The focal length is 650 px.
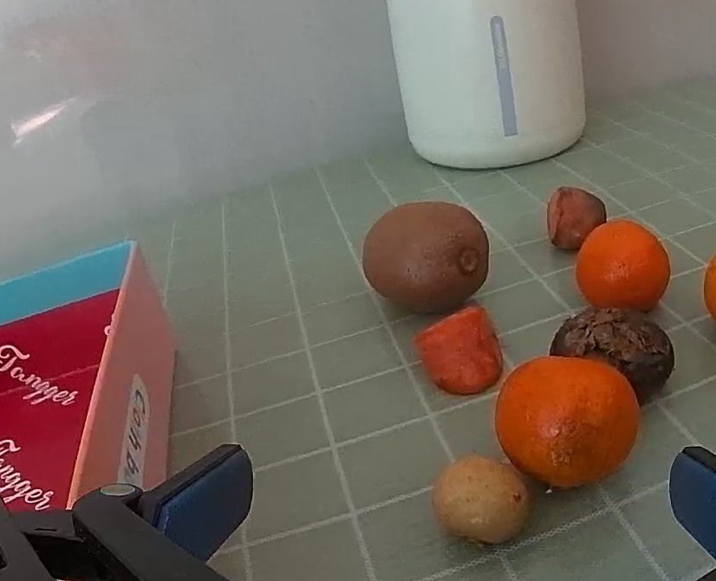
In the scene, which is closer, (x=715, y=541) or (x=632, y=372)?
(x=715, y=541)

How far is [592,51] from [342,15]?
212mm

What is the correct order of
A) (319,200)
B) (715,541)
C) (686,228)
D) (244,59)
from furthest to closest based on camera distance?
(244,59), (319,200), (686,228), (715,541)

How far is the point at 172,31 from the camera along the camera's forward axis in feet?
1.459

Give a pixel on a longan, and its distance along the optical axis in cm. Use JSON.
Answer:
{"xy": [483, 497], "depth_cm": 16.3}

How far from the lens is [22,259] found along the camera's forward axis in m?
0.495

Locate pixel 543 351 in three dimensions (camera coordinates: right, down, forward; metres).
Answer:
(0.071, 0.024, 0.242)

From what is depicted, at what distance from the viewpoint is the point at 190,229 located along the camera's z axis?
0.428 metres

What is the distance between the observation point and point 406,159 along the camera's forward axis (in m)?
0.459

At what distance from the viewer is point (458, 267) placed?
0.257 meters

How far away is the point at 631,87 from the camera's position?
0.513m

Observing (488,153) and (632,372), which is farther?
(488,153)

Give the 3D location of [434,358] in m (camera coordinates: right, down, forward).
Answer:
(0.028, 0.025, 0.234)

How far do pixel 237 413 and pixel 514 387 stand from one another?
0.396 ft

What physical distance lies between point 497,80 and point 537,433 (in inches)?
10.54

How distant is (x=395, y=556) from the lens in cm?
17.6

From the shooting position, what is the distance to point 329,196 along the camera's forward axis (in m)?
0.429

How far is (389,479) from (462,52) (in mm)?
271
